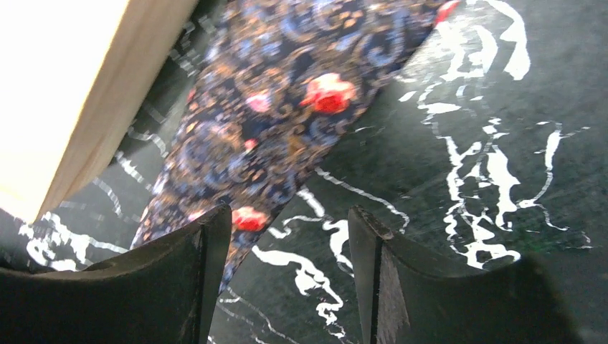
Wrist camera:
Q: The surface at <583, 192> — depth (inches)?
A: 5.9 inches.
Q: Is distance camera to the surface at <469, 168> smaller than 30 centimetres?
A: Yes.
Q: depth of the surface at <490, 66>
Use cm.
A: 12.8 centimetres.
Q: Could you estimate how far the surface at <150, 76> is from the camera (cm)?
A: 13.9 centimetres.
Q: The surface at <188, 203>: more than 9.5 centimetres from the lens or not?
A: Yes.
